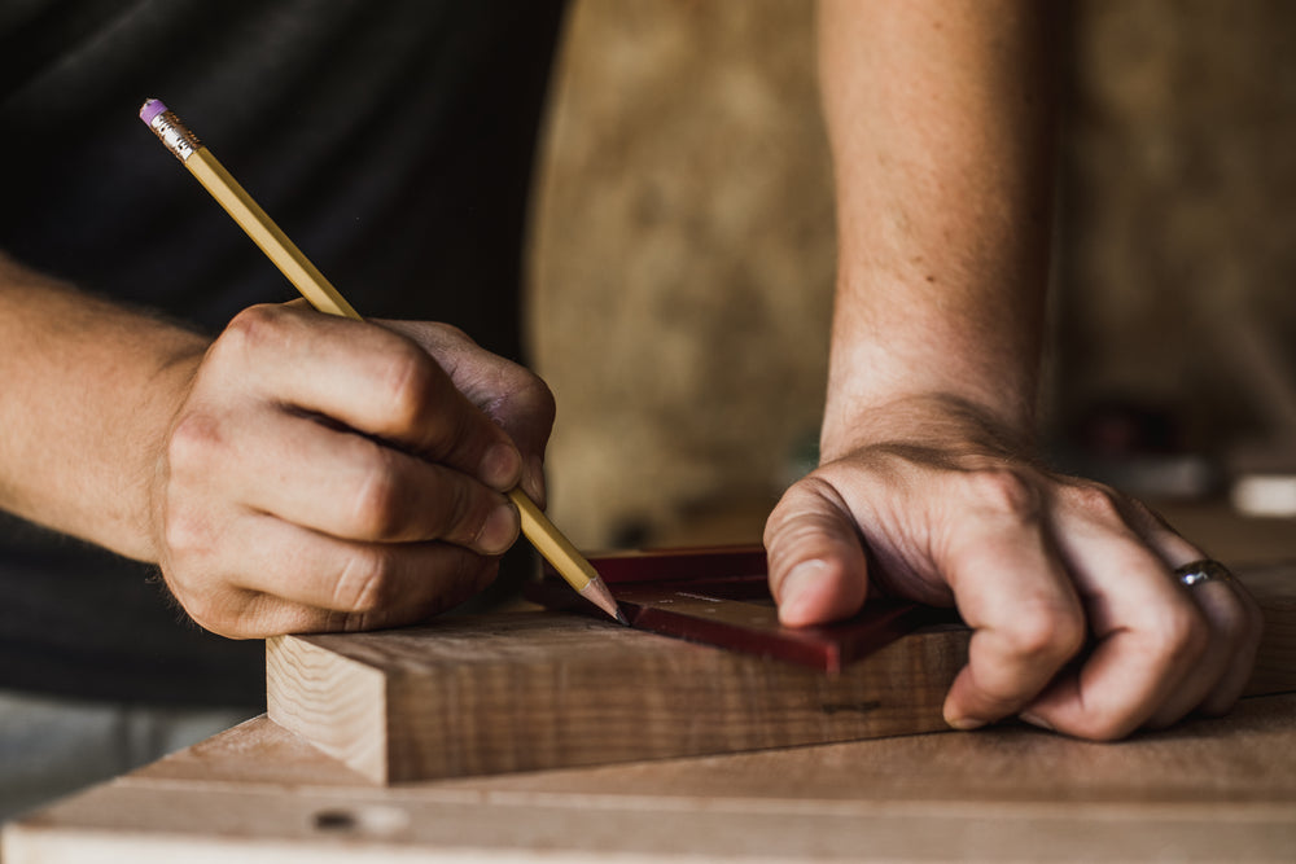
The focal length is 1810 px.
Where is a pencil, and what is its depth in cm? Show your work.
Position in the image: (342, 308)
Opposite edges: (144, 102), (626, 623)
Span in pixels = sqrt((626 - 144)**2 + (623 - 102)**2) = 710 px
True span ~ 18.4 cm
Depth = focal length * true span / span in pixels = 1810 * 18.4 / 710 = 46.9 cm
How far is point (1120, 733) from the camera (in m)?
0.432
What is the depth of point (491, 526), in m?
0.462
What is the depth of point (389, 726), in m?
0.395
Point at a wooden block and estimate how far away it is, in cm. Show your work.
Position in the image: (578, 696)
Opposite edges: (272, 696), (946, 685)
Span in pixels = sqrt((946 - 272)**2 + (696 - 685)**2) = 674 px
True span ~ 15.5 cm
Depth = focal length * true span / span in pixels = 1810 * 15.5 / 674 = 41.6 cm
